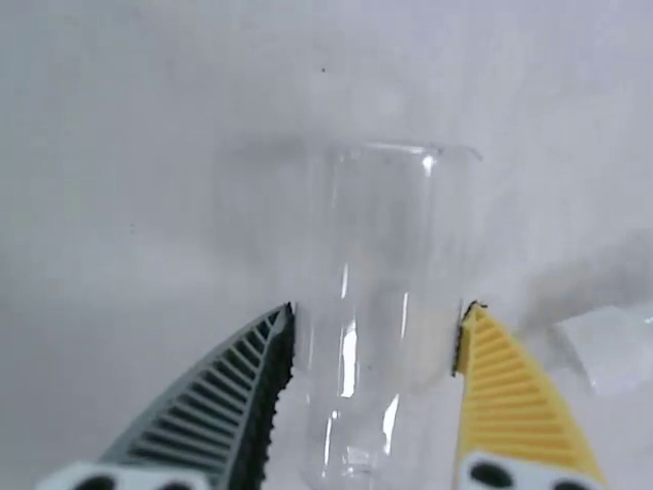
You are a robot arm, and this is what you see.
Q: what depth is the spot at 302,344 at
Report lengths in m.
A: ~0.140m
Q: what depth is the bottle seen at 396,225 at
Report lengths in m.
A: ~0.134m
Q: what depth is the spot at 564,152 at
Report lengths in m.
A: ~0.129m
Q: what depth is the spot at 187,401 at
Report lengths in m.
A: ~0.094m
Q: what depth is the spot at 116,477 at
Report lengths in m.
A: ~0.073m
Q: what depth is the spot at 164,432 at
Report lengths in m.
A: ~0.086m
